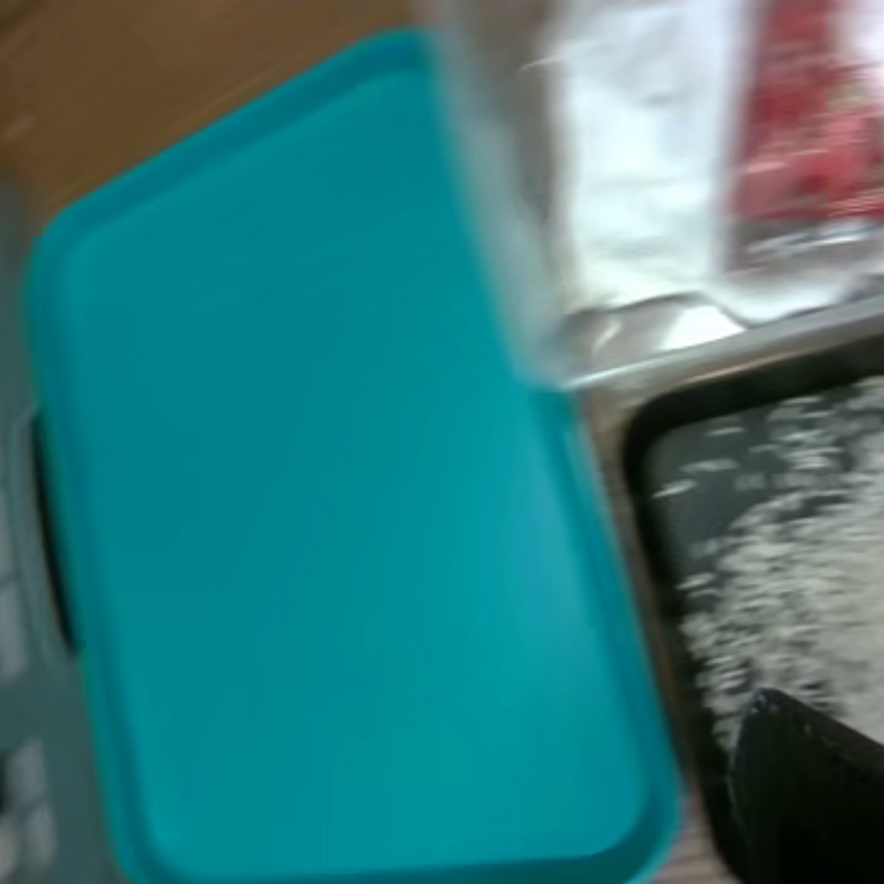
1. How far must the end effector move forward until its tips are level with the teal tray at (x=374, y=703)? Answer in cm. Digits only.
22.8
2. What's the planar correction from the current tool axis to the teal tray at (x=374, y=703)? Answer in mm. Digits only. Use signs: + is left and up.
[-11, -207]
